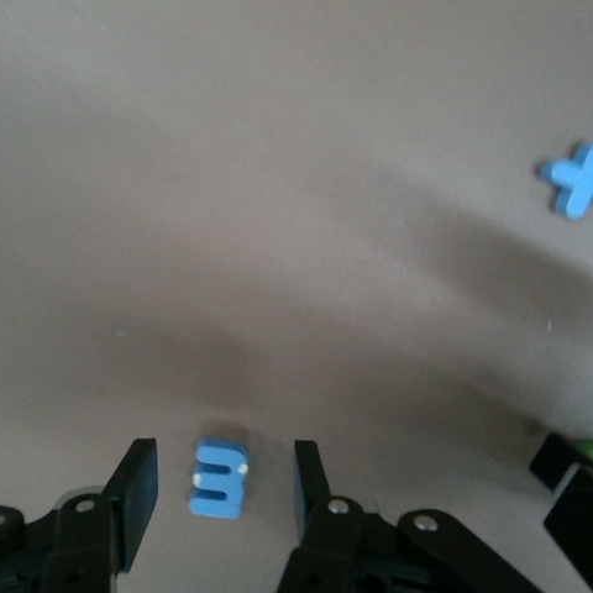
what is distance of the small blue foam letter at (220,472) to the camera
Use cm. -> 21.7
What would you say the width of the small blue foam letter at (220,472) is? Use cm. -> 2.3
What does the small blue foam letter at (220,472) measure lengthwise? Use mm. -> 37
